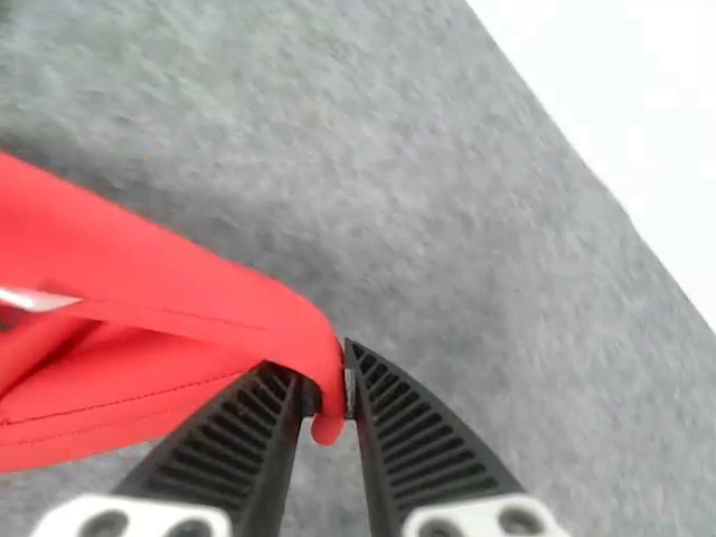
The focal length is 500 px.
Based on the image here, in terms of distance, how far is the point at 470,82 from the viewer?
0.30 metres

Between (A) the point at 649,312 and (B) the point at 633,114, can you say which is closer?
(B) the point at 633,114

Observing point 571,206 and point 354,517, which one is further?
point 571,206

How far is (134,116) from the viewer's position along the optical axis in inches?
8.96

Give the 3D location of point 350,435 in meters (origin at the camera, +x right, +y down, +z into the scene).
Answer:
(-0.009, 0.086, 0.261)

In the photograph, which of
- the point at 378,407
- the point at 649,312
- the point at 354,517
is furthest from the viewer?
the point at 649,312

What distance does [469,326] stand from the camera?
0.954 feet

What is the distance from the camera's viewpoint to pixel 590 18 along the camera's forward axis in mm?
273

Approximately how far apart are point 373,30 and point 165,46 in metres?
0.11

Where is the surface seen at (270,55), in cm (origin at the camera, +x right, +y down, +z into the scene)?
(-4.9, -10.6, 25.2)

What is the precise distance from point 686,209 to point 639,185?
3.1cm

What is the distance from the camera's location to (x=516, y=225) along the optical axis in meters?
0.31

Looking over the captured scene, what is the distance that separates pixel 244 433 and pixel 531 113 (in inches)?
11.03

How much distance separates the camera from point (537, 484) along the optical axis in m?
0.30

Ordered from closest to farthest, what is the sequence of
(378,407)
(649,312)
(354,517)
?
(378,407) → (354,517) → (649,312)

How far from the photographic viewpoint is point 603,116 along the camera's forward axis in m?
0.31

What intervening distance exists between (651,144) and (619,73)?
0.05m

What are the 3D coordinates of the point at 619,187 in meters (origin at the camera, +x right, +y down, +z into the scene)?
(0.167, -0.055, 0.338)

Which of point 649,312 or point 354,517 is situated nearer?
point 354,517

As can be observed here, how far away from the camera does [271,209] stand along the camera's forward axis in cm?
24.9

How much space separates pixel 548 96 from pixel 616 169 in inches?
2.60

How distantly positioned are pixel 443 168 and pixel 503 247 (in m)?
0.06

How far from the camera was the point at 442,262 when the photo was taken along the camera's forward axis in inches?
11.24
